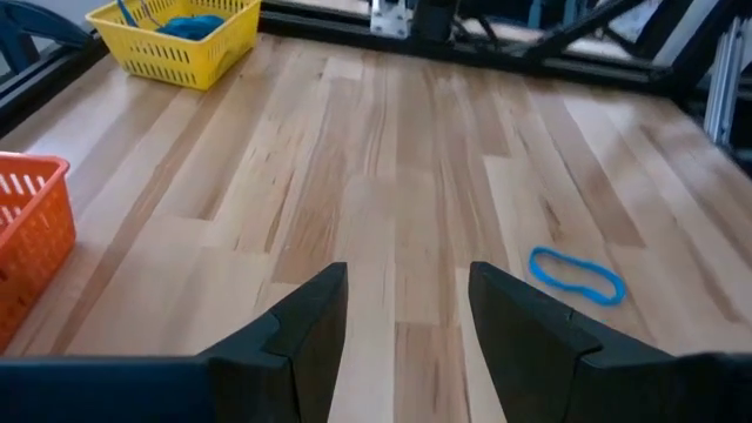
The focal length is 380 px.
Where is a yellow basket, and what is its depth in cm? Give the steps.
Position in the image: (170, 59)
Opposite edges: (107, 44), (253, 44)
Apparent size = 253 - 107 = 146 px
True size ≈ 14.8 cm
Distance = focal length · true size / apparent size = 380 · 14.8 / 146 = 38.5 cm
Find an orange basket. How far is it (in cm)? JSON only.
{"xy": [38, 230], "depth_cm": 20.4}
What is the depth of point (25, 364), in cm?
3.4
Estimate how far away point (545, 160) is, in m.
0.391
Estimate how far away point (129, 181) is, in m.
0.290
